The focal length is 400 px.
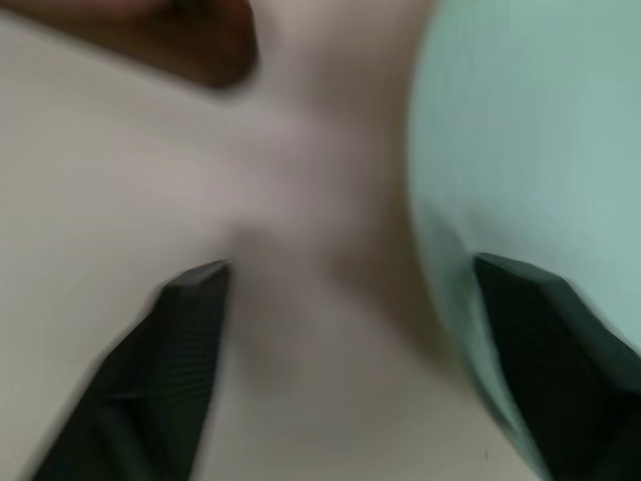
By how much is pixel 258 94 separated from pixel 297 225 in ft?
0.140

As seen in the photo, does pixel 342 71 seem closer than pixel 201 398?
No

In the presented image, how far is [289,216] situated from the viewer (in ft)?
0.388

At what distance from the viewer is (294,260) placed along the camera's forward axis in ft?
0.383

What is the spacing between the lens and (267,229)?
0.384ft

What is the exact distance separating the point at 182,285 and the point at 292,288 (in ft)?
0.136

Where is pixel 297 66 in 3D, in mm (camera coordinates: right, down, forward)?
(-5, -54, 122)

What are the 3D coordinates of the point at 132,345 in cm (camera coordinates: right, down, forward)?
(-3.1, 1.8, 6.7)

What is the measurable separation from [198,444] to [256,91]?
97 mm

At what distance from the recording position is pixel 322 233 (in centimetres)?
11.8

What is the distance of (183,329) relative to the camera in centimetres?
7.0

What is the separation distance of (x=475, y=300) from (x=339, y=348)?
0.129ft

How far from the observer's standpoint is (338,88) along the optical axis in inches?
4.84

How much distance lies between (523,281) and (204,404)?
0.069 metres

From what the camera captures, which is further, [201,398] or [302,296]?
[302,296]

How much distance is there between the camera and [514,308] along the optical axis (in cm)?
8.1

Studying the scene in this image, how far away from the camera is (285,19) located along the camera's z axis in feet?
0.406

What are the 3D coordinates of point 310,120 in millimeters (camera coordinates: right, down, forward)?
(-1, -37, 122)

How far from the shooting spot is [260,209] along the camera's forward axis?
11.8 cm

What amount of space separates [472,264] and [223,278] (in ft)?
0.206
